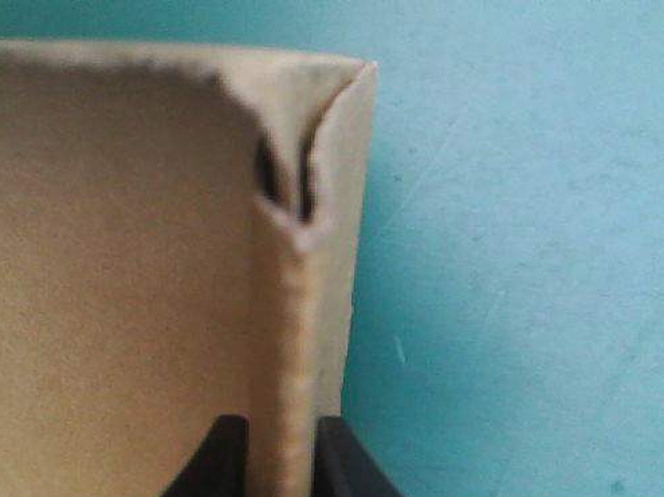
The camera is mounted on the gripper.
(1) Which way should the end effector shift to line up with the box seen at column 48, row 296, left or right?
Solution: Left.
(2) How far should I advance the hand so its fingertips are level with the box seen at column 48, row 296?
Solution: 2.9 in.
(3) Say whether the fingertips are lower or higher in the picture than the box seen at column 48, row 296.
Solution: Lower.
